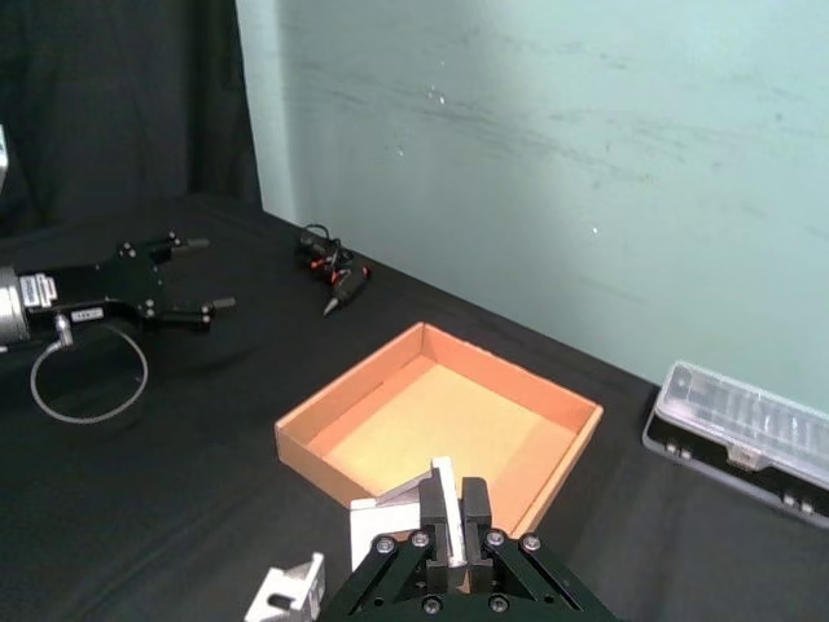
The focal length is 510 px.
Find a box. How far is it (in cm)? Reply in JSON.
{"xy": [430, 395], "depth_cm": 50.1}
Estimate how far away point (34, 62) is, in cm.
73.0
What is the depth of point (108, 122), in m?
0.814
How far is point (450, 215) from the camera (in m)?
0.969
